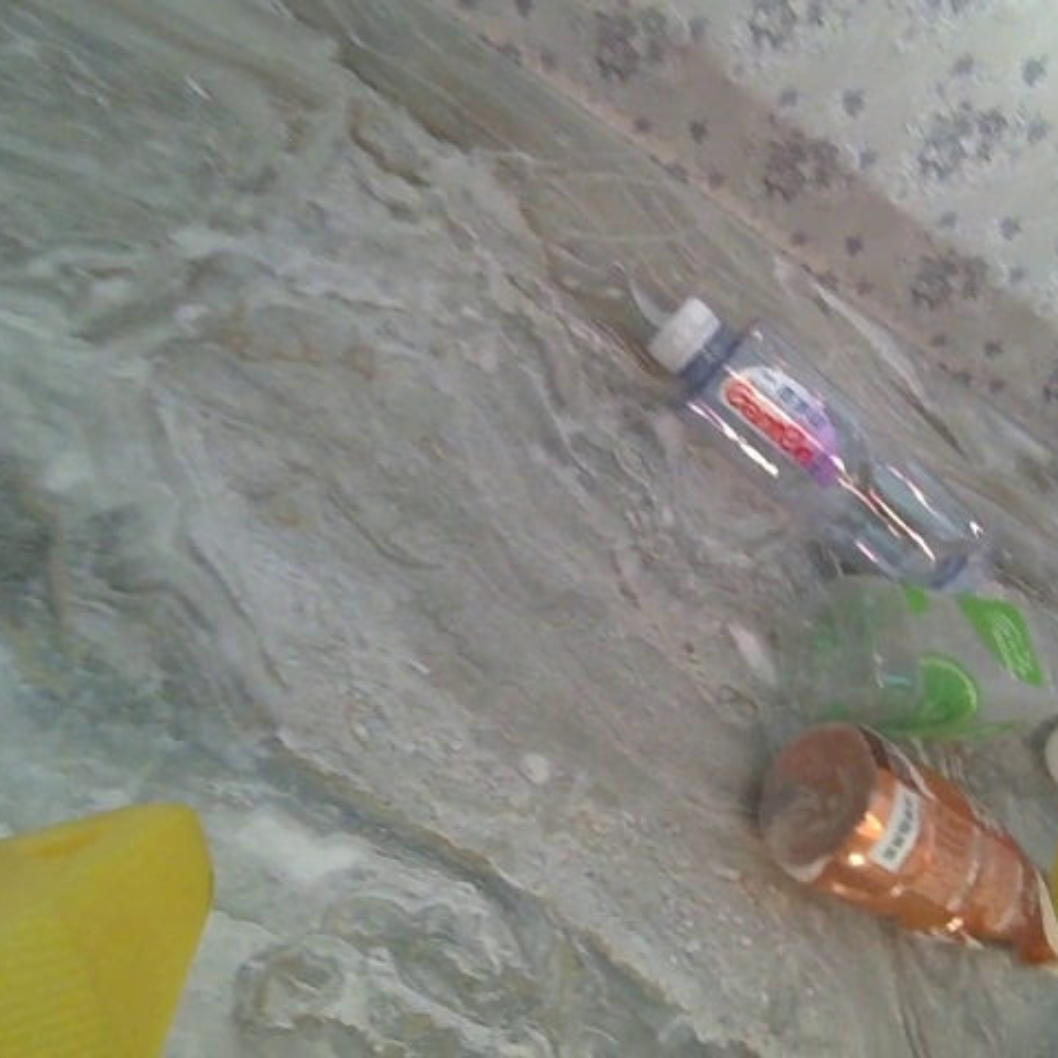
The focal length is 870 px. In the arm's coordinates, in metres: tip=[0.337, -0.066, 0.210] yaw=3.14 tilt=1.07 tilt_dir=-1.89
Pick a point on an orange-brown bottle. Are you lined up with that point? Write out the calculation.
Orange-brown bottle: pixel (862, 825)
Going straight down, the gripper lands at: (282, 968)
Offset right in the picture ≈ 0.166 m
Offset up in the picture ≈ 0.045 m
Picture right, in the arm's axes = (cos(yaw), sin(yaw)) = (cos(3.14), sin(3.14)) = (-1.000, 0.002)
Picture up, in the arm's axes = (-sin(yaw), cos(yaw)) = (-0.002, -1.000)
Move = offset right · picture right + offset up · picture up = 0.166 · (-1.000, 0.002) + 0.045 · (-0.002, -1.000) = (-0.166, -0.045) m
Target = tip + move = (0.337, -0.066) + (-0.166, -0.045) = (0.171, -0.111) m
Distance to move = √((-0.166)² + (-0.045)²) = 0.172 m
Lined up (within 0.02 m)? 0.172 ≥ 0.02, so no
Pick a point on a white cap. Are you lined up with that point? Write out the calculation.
White cap: pixel (686, 331)
Going straight down, the gripper lands at: (282, 968)
Offset right in the picture ≈ 0.112 m
Offset up in the picture ≈ 0.249 m
Picture right, in the arm's axes = (cos(yaw), sin(yaw)) = (cos(3.14), sin(3.14)) = (-1.000, 0.002)
Picture up, in the arm's axes = (-sin(yaw), cos(yaw)) = (-0.002, -1.000)
Move = offset right · picture right + offset up · picture up = 0.112 · (-1.000, 0.002) + 0.249 · (-0.002, -1.000) = (-0.112, -0.249) m
Target = tip + move = (0.337, -0.066) + (-0.112, -0.249) = (0.225, -0.315) m
Distance to move = √((-0.112)² + (-0.249)²) = 0.273 m
Lined up (within 0.02 m)? 0.273 ≥ 0.02, so no
